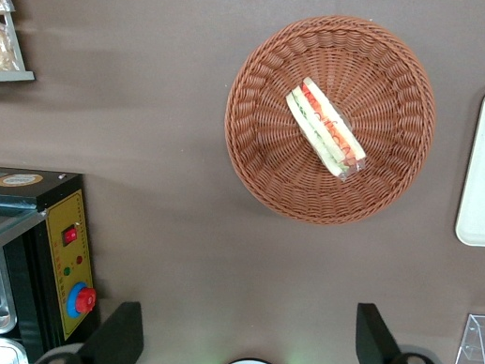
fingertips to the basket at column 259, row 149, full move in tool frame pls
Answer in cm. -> 1.7 centimetres left / 4.9 centimetres up / 41.8 centimetres forward.
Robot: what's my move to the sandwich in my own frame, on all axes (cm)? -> 7.5 centimetres right / 7.9 centimetres up / 33.0 centimetres forward.
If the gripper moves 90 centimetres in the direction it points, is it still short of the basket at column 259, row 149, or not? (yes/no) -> No.
